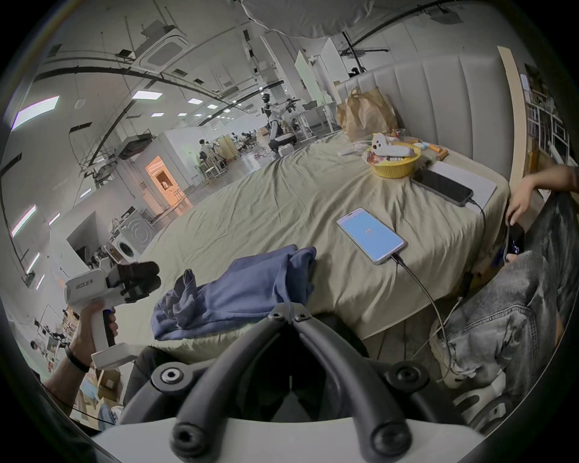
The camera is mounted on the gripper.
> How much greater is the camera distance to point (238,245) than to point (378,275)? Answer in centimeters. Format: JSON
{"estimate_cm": 24.2}
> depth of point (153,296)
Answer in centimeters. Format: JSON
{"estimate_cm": 47.5}
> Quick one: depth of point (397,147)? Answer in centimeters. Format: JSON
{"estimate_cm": 37.2}
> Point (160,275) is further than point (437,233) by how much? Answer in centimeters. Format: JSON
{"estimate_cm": 34.0}
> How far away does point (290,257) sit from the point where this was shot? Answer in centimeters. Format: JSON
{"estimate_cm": 29.1}
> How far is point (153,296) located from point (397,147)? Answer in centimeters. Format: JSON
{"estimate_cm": 93.6}
